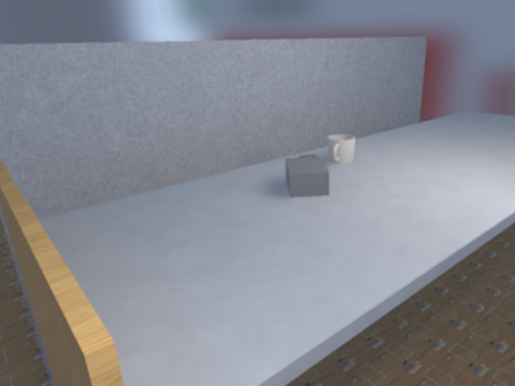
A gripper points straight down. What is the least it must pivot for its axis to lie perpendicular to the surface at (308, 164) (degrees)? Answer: approx. 0°
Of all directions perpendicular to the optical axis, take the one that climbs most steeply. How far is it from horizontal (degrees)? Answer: approx. 69°
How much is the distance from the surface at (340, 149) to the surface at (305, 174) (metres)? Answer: approx. 0.270 metres
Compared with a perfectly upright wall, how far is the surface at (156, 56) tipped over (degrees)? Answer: approx. 0°
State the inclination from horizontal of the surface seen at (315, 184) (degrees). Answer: approx. 90°
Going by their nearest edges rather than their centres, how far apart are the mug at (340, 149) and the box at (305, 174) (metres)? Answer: approx. 0.090 metres
